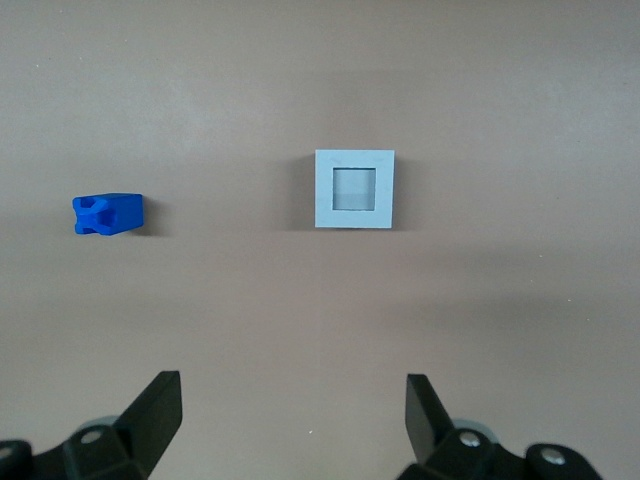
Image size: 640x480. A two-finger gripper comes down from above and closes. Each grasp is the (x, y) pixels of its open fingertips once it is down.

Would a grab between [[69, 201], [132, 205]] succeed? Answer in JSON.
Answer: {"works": true}

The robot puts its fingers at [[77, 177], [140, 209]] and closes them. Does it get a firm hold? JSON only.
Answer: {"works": false, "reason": "slips"}

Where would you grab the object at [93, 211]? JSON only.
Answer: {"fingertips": [[91, 181], [114, 247]]}

